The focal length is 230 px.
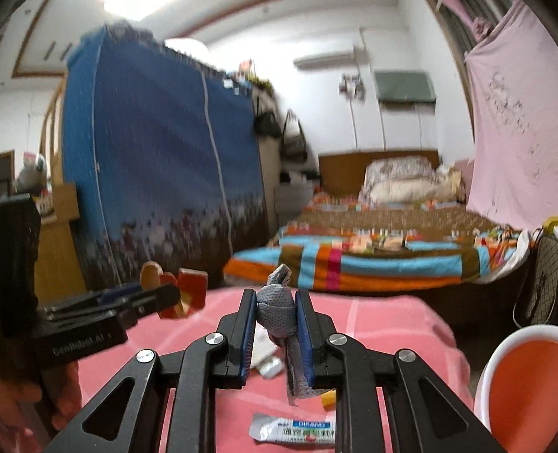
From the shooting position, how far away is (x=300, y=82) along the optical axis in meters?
2.426

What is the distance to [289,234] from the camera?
1091 mm

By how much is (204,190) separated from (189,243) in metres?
0.312

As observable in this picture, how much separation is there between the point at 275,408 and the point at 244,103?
203.4 centimetres

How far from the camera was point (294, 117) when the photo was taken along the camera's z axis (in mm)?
2556

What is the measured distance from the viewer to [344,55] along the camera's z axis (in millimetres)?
2063

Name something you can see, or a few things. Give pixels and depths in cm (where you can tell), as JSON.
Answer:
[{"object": "silver-green sachet", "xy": [293, 430], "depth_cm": 11.1}, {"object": "crumpled grey mesh wrapper", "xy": [276, 315]}]

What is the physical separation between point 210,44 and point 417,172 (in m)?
3.487

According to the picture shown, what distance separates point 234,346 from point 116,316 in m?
0.072

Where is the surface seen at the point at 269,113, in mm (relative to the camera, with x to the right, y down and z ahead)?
(-81, -1041, 1934)

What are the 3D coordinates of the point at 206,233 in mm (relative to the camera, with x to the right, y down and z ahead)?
(-398, 35, 1221)

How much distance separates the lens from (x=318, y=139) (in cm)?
253.7

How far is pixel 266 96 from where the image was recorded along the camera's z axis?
7.367 ft

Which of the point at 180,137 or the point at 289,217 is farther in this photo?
the point at 289,217

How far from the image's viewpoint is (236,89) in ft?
5.378

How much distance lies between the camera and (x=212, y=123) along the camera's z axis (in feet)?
4.310

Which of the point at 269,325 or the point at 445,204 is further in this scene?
the point at 445,204

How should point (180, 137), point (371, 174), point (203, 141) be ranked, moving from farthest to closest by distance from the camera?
point (371, 174), point (203, 141), point (180, 137)
